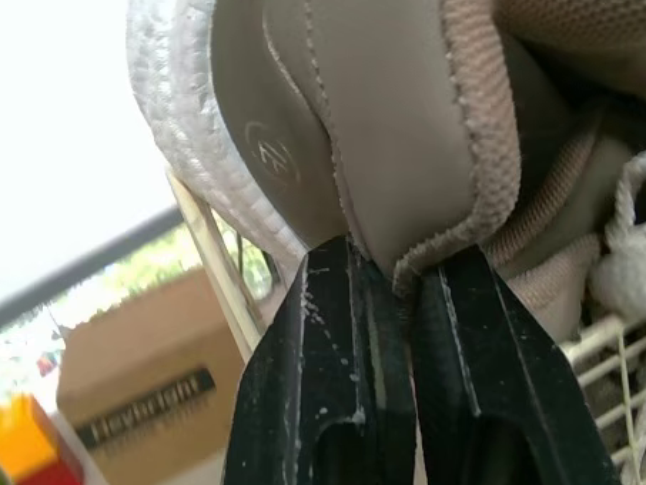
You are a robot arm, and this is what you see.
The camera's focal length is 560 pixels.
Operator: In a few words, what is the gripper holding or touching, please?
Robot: The edge of a shoe
Operator: Need the closer of the spot at pixel (237, 96) and the cardboard box at (140, 388) to the camera.
Robot: spot at pixel (237, 96)
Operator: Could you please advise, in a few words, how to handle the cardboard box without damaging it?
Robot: Grip gently, avoid crushing it
Operator: Give me the range from the camera to the spot at pixel (419, 77). Answer in centimeters. Number only.
Robot: 6.2
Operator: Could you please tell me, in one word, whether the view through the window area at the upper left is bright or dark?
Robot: Bright
Operator: Given the spot at pixel (204, 104) and the spot at pixel (308, 140), return the one farther from the camera.
Robot: spot at pixel (204, 104)
